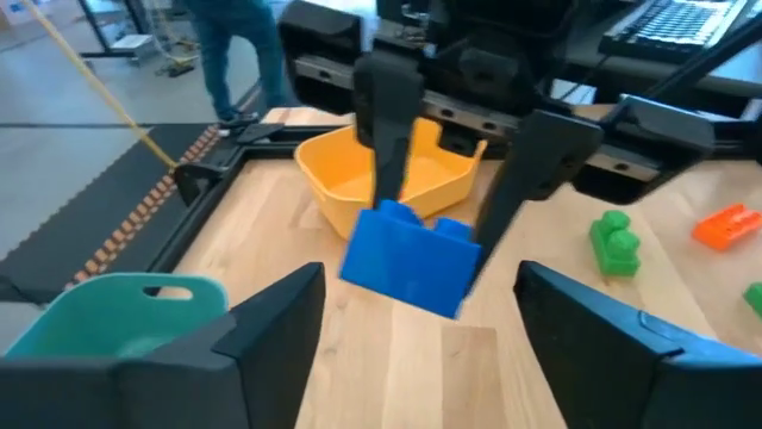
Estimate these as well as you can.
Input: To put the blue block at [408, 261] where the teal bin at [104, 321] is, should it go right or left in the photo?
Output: left
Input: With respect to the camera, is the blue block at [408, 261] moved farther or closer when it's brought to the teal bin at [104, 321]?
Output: farther
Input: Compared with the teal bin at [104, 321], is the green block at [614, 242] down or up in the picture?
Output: up
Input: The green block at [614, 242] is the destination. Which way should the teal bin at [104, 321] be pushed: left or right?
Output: right
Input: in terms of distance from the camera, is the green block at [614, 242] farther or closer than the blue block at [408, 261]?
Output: farther
